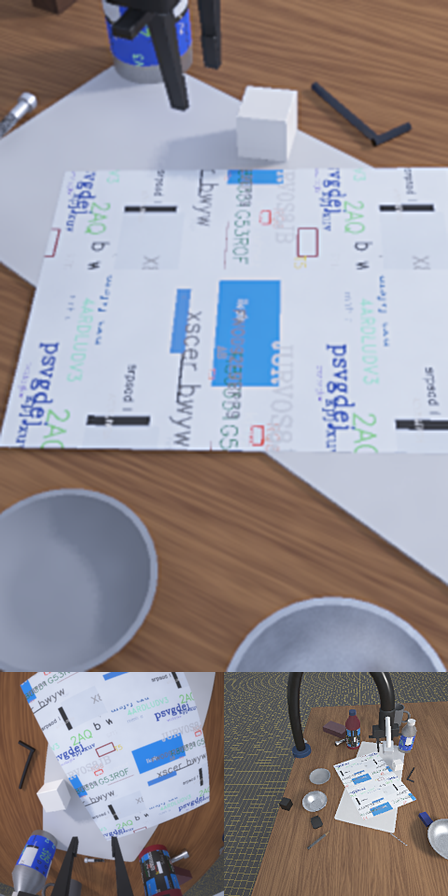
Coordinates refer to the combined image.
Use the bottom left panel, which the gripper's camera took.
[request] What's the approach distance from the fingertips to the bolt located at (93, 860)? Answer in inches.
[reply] It's 2.8 in.
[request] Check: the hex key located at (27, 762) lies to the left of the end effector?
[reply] yep
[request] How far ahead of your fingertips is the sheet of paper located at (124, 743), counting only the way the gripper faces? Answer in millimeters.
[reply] That'd be 84 mm.
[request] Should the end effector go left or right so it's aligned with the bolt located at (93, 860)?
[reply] The answer is left.
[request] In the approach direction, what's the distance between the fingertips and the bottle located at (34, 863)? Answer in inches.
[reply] I'd say 0.3 in.
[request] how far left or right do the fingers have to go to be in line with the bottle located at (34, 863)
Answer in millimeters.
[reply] My estimate is 99 mm left.
